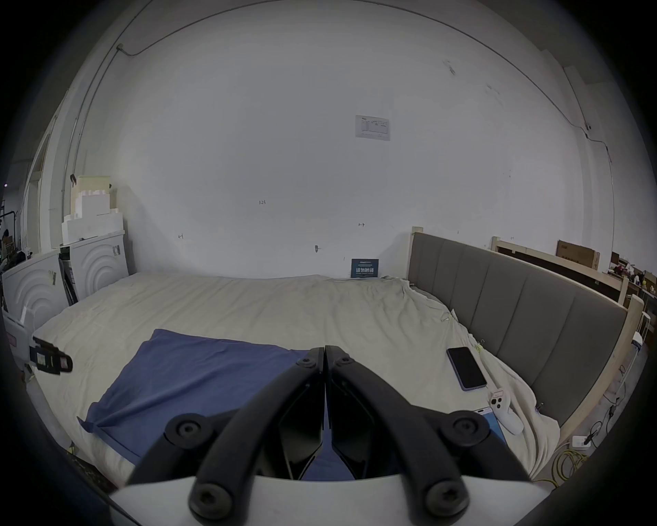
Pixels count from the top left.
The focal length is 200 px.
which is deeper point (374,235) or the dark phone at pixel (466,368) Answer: point (374,235)
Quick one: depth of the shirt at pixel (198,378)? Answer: roughly 36 cm
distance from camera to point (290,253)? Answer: roughly 119 cm
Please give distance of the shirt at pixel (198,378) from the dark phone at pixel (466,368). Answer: roughly 71 cm
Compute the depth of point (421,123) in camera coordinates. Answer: roughly 101 cm
